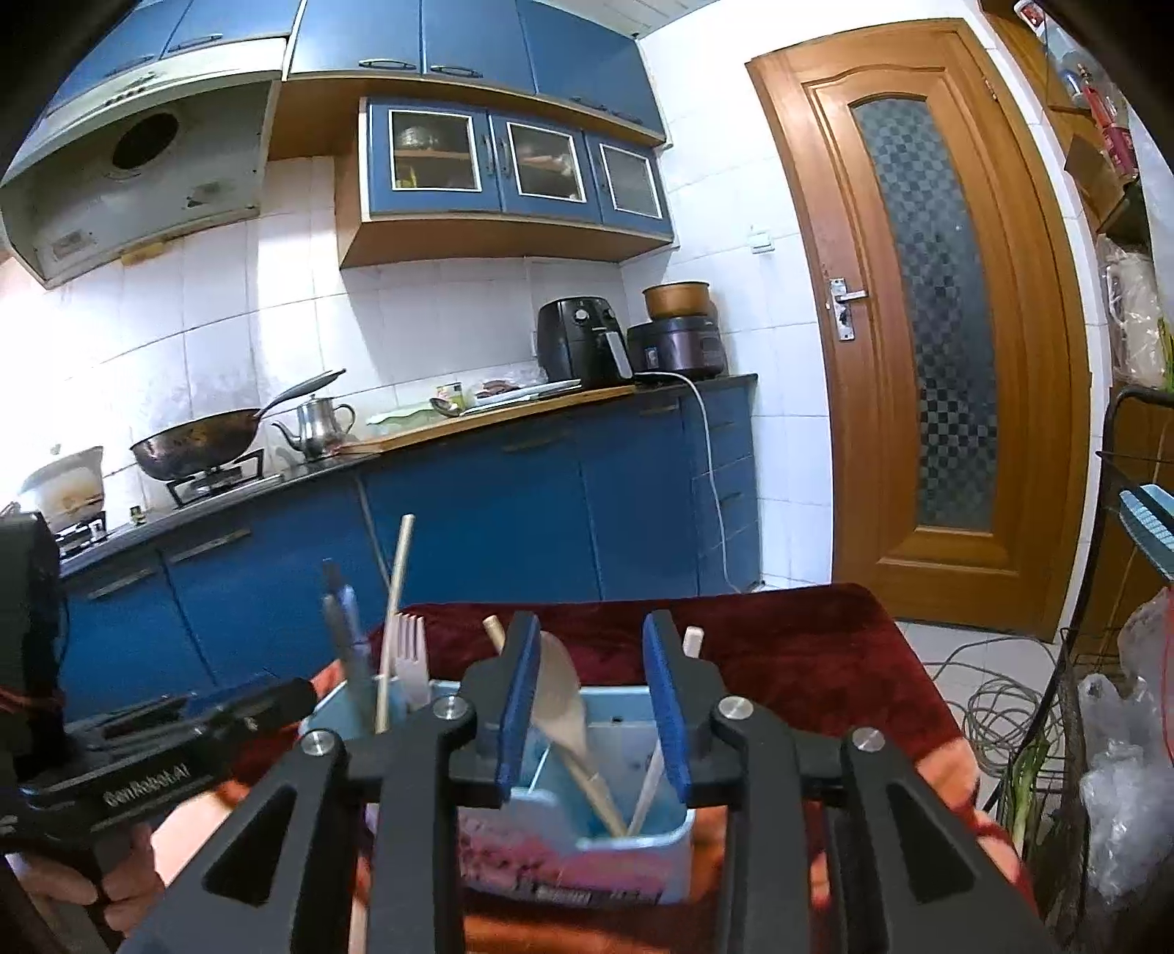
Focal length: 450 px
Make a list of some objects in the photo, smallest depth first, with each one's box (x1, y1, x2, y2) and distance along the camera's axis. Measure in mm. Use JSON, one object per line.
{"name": "light blue utensil holder", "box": [303, 680, 694, 907], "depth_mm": 147}
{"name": "wooden spoon", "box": [483, 616, 627, 837], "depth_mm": 188}
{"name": "silver fork", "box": [394, 614, 431, 712], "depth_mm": 210}
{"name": "silver kettle", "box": [271, 398, 357, 460], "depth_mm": 967}
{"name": "wooden door", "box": [573, 395, 704, 600], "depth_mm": 1111}
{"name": "black air fryer", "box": [536, 297, 632, 388], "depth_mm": 1181}
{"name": "brown pot", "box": [643, 282, 712, 319], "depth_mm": 1292}
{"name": "dark rice cooker", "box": [627, 316, 726, 380], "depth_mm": 1311}

